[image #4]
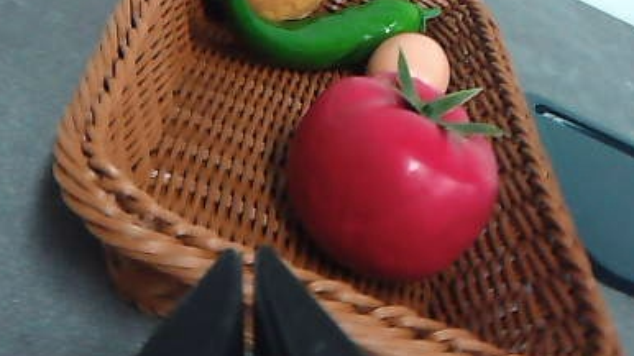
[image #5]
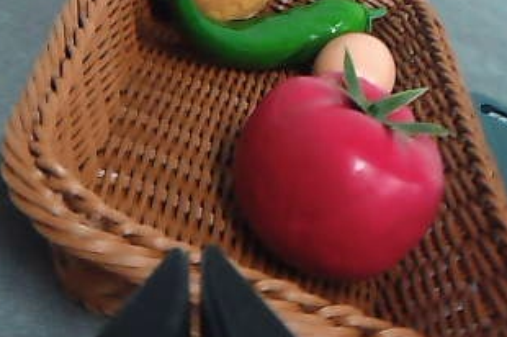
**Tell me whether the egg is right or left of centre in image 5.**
right

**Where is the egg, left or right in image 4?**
right

